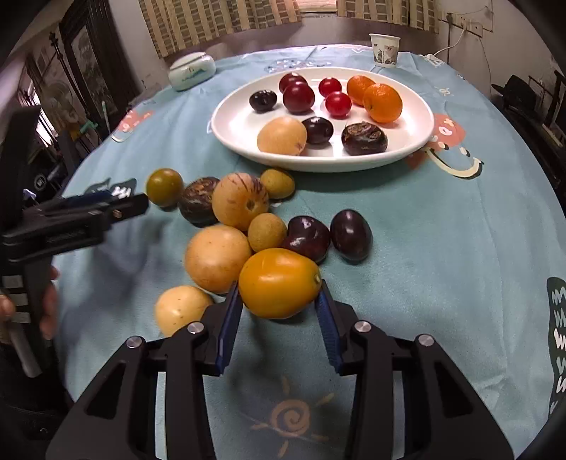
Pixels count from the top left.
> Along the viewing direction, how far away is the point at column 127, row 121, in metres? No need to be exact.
0.39 m
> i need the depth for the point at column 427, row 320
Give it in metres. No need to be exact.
0.10 m
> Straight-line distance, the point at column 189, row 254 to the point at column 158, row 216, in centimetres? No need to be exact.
10 cm
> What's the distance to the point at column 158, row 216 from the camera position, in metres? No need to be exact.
0.19 m
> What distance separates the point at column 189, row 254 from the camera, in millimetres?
128 mm
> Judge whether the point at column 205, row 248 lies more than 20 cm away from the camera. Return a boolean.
false
